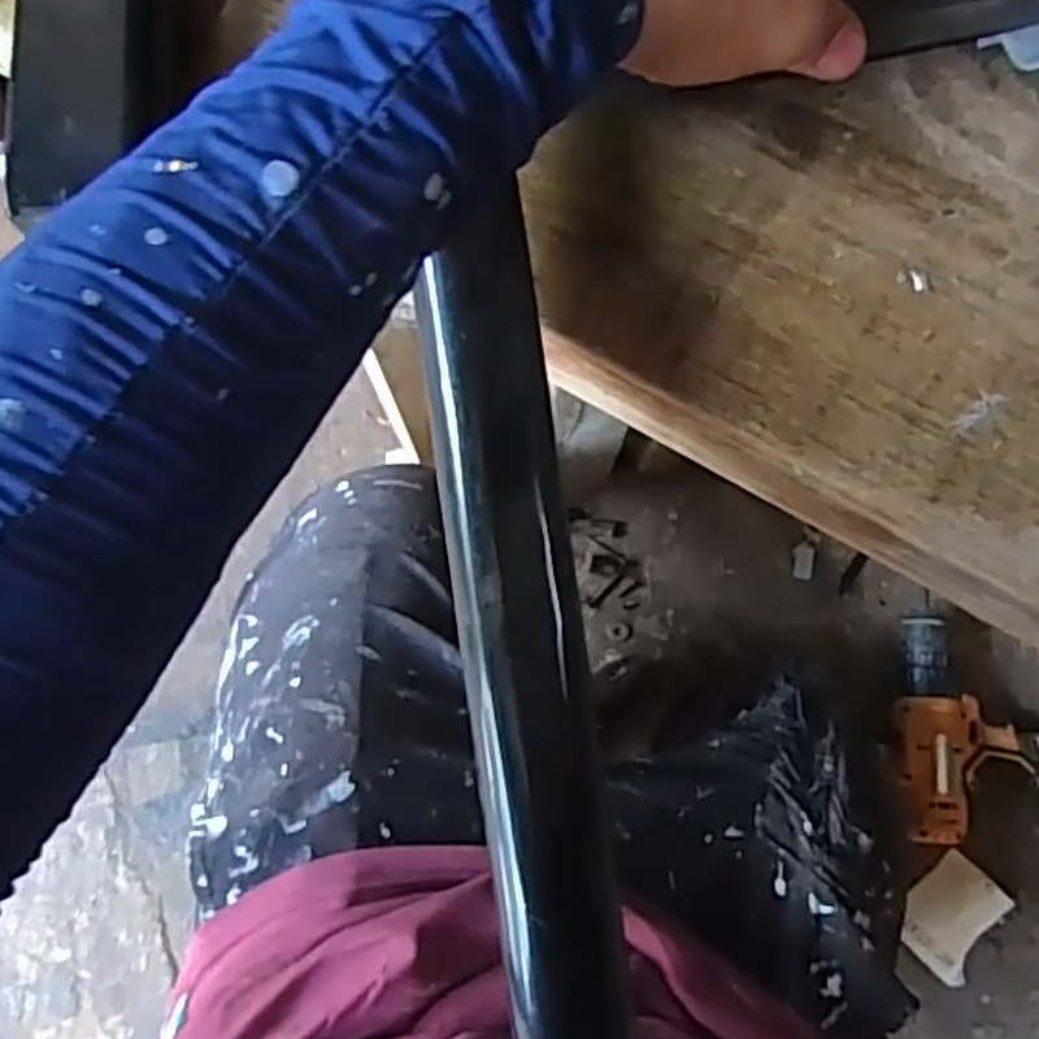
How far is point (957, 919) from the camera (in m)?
0.739
